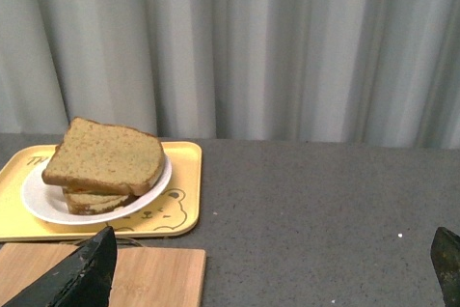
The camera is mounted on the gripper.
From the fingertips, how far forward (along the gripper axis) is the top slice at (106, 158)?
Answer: 0.359 meters
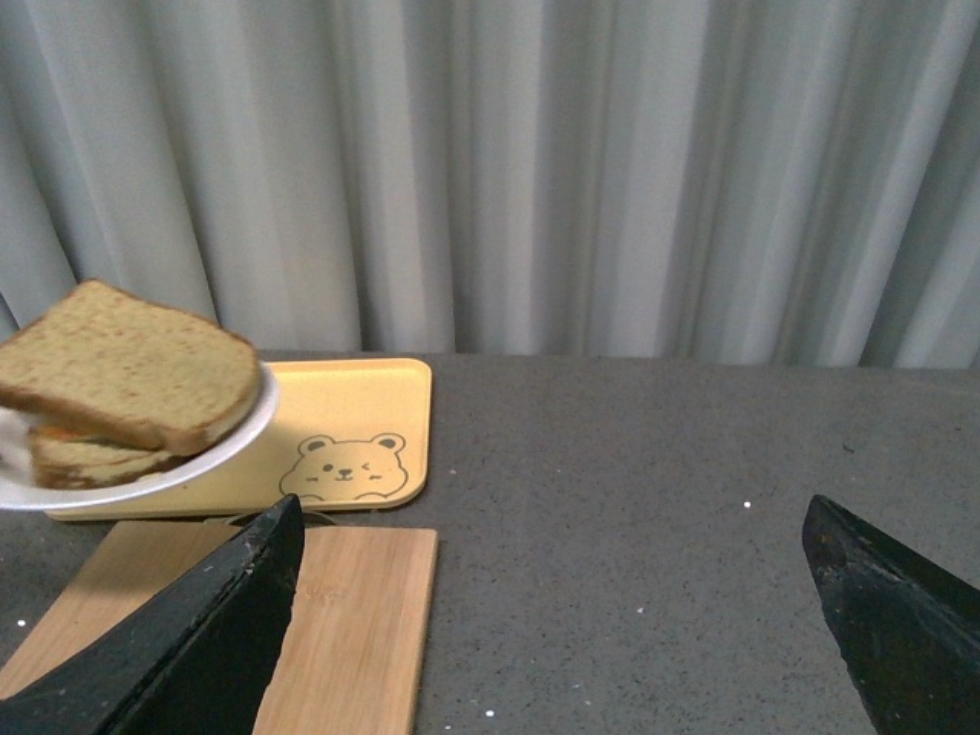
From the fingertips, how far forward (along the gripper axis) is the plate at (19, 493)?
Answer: 0.174 meters
